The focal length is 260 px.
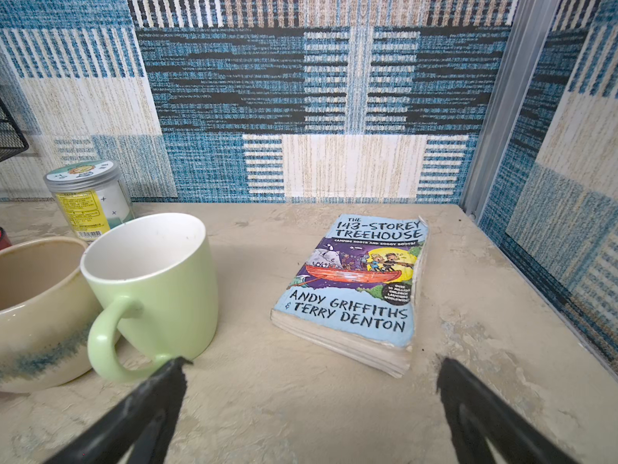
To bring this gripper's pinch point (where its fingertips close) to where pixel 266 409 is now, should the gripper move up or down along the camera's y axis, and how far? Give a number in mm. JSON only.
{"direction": "down", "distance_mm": 77}

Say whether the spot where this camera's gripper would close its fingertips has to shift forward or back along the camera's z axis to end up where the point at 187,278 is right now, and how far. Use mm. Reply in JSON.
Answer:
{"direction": "forward", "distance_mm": 95}

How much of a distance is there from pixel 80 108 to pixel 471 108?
2.153 feet

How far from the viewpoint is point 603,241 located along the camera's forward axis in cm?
27.3

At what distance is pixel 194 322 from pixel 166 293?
4.0cm

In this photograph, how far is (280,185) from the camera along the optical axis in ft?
1.648

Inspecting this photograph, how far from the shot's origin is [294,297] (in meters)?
0.261

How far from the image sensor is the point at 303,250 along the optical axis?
35.8cm

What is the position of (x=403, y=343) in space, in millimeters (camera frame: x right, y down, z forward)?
(73, 80, 200)

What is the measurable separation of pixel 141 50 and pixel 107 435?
0.503 metres

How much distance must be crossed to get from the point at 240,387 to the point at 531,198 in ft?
1.435

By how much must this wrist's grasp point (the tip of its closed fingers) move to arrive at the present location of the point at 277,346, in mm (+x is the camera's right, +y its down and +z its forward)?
(-29, 50, 149)

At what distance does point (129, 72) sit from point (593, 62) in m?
0.621

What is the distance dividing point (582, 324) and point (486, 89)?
0.336 metres

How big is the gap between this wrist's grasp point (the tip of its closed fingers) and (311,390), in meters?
0.136

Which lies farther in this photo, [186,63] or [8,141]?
[8,141]

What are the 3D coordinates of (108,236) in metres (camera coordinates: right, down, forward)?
(-0.161, 0.003, 0.212)

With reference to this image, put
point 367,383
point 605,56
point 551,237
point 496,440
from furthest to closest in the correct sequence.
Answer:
point 551,237 → point 605,56 → point 367,383 → point 496,440

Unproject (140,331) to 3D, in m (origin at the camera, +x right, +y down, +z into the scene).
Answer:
(-0.123, 0.068, 0.193)

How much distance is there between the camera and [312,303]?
0.823 ft

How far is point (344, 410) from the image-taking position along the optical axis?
0.200m

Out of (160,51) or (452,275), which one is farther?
(160,51)

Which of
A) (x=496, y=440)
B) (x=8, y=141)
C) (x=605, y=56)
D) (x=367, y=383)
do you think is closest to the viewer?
(x=496, y=440)

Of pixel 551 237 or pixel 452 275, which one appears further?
pixel 551 237

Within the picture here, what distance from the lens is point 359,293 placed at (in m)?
0.255

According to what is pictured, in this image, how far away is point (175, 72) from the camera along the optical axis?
0.416 meters

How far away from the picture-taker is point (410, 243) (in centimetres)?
31.0
